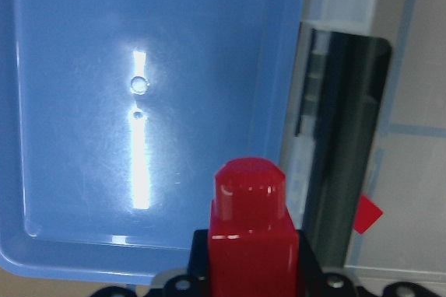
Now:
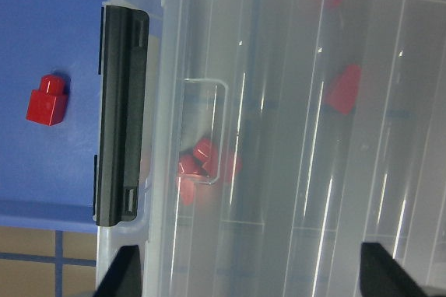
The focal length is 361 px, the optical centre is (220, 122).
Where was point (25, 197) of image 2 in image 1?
[88, 240]
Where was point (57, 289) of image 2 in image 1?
out of view
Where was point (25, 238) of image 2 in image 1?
[85, 286]
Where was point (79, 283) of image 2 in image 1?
out of view
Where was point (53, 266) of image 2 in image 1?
out of view
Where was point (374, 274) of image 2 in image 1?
on the gripper
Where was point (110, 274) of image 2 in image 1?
on the gripper
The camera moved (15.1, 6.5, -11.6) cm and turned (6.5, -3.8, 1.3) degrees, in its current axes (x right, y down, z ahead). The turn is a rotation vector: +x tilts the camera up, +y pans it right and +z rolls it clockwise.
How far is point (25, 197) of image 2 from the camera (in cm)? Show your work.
In image 1: (88, 240)
Lens distortion: small
Without the rotation = (88, 240) rotated by (-6.5, 3.8, -1.3) degrees = (113, 287)
Parallax in y = 287 - 197 = 90 px
Pixels from centre = 287 - 122 = 165 px
Depth = (focal length * move down - pixels from centre * move ahead) / parallax = (361 * 6.5 - 165 * (-11.6)) / 90 = (2346.5 - (-1914)) / 90 = 4260.5 / 90 = 47.3 cm
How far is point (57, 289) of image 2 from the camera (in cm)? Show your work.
In image 1: out of view, so can't triangulate
Depth by eye: about 50.6 cm
